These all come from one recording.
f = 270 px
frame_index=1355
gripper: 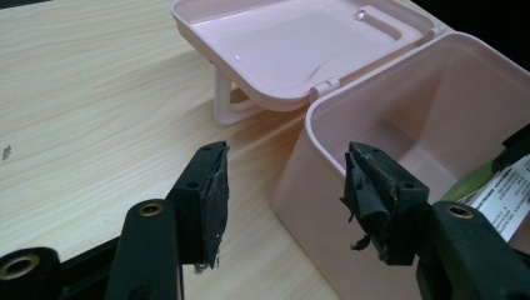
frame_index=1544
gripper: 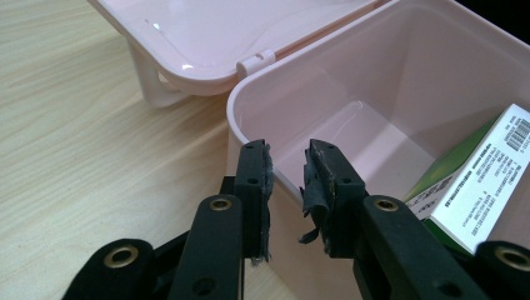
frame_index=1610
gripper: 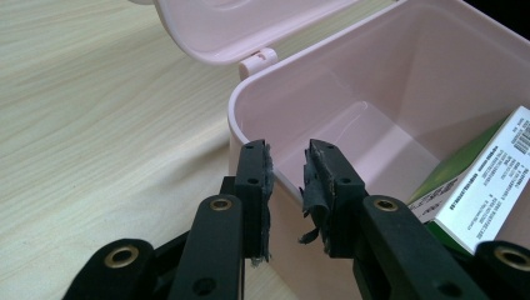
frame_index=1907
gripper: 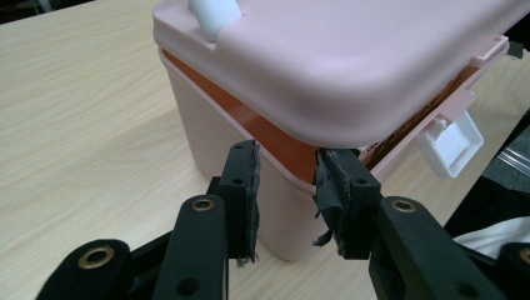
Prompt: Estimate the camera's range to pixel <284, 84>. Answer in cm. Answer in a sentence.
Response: It's 8.8cm away.

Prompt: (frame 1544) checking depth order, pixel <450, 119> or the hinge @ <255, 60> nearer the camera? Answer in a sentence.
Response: The hinge @ <255, 60> is nearer.

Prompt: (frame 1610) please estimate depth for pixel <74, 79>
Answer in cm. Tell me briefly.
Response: 26.7cm or so.

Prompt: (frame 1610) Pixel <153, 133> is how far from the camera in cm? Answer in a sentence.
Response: I'd say 25.0cm.

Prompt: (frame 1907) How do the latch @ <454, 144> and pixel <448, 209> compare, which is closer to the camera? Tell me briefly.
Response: The latch @ <454, 144>.

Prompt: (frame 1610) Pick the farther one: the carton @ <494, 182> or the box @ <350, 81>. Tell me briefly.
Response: The box, by depth.

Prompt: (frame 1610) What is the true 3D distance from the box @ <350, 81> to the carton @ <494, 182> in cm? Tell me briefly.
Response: About 13.1cm.

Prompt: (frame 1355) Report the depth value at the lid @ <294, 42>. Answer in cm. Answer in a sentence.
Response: It's 25.5cm away.

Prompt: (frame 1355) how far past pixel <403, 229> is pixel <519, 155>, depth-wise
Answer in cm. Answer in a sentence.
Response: That's about 11.0cm.

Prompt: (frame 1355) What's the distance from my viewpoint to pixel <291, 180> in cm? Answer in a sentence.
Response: The depth is 19.8cm.

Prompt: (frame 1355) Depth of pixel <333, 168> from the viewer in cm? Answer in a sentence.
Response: I'd estimate 14.8cm.

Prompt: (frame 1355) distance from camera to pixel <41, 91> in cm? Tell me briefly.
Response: About 28.3cm.

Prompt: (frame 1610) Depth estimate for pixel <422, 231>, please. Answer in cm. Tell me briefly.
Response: Approximately 6.1cm.

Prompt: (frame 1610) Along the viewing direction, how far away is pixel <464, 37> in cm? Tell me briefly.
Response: Around 21.1cm.

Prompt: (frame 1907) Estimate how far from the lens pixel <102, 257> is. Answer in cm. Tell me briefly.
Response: 6.0cm, roughly.

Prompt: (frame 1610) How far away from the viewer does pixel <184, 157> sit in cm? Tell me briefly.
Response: About 24.2cm.

